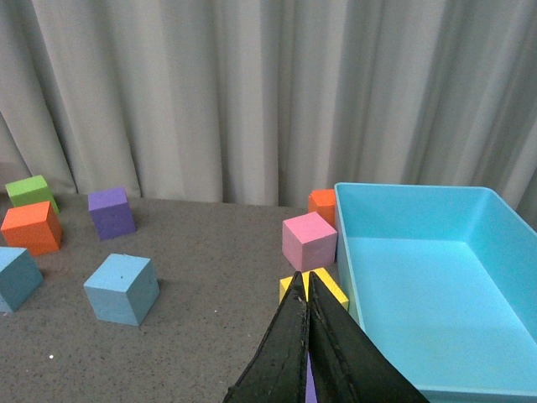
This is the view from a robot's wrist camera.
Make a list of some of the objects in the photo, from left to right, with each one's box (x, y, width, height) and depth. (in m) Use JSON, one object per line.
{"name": "light blue cube", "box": [0, 247, 43, 65], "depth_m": 0.441}
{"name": "gray curtain", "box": [0, 0, 537, 225], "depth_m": 0.559}
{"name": "orange cube", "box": [1, 202, 61, 54], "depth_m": 0.511}
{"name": "green block", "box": [6, 175, 53, 38], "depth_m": 0.591}
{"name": "light blue cube", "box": [84, 254, 75, 72], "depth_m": 0.383}
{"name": "purple block", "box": [88, 187, 48, 53], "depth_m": 0.550}
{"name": "pink cube", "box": [283, 212, 54, 60], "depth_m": 0.460}
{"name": "orange cube", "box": [308, 189, 28, 39], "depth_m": 0.548}
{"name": "light blue plastic bin", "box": [336, 183, 201, 220], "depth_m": 0.479}

